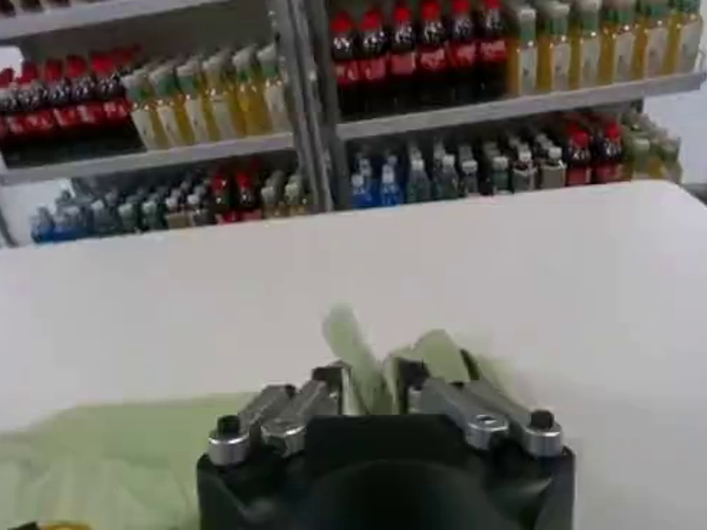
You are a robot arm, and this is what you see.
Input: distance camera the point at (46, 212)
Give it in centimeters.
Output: 145.8 centimeters
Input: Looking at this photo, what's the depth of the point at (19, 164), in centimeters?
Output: 133.4 centimeters
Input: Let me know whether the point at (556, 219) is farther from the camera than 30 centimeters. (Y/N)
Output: Y
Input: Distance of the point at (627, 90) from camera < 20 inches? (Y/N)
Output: N
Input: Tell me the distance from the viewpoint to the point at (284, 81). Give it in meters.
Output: 1.111 meters
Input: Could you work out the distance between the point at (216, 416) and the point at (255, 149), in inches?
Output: 41.1 inches
